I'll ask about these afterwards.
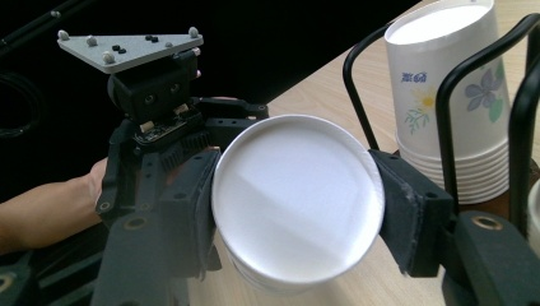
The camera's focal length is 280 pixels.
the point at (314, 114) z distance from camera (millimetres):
410
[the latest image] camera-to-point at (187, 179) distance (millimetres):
81
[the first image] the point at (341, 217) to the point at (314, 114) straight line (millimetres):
340
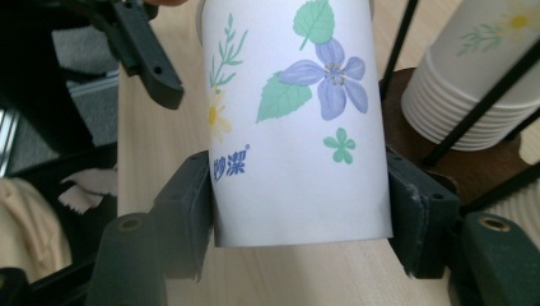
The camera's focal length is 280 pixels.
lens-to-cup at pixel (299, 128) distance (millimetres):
63
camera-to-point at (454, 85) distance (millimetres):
160
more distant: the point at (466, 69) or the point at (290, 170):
point at (466, 69)
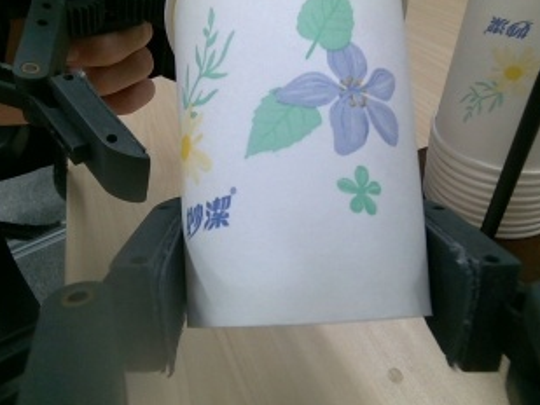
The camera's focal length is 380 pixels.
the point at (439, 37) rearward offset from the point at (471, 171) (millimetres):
213
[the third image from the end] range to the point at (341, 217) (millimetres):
82
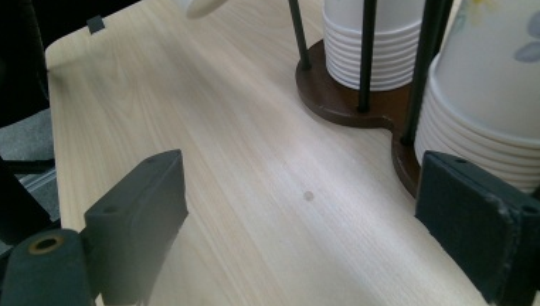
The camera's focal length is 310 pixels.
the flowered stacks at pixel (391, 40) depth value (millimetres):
180
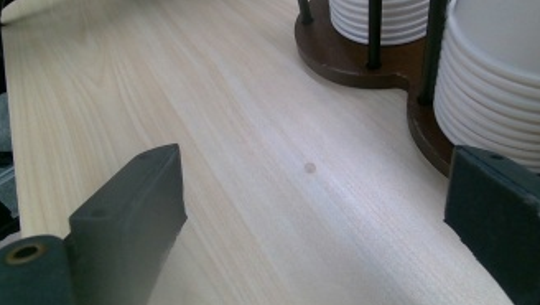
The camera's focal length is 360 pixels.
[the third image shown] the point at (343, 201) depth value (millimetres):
64
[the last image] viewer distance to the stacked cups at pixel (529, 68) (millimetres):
109
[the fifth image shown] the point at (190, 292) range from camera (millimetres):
163
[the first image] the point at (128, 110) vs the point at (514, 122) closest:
point at (514, 122)
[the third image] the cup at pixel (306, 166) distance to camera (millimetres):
64
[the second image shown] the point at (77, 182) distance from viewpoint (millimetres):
302
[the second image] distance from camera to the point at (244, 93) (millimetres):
67
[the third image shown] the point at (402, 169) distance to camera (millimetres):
71
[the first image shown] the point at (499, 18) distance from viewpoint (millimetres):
364
